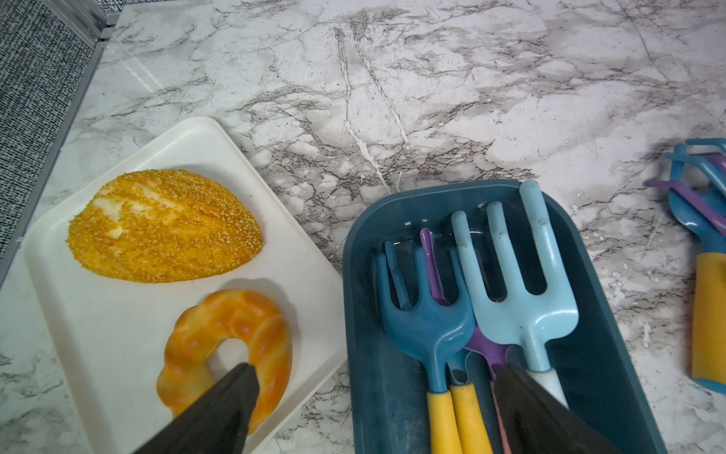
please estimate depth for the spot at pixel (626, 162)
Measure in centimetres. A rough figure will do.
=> 26 cm.
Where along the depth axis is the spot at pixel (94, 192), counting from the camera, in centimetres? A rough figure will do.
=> Around 27 cm.
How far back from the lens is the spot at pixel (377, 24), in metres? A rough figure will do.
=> 0.34 m from the camera.
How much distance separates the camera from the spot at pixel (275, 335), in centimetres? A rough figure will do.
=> Close to 20 cm.
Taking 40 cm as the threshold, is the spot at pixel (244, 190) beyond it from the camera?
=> No.
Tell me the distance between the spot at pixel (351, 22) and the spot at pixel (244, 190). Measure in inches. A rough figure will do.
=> They're about 10 in apart.
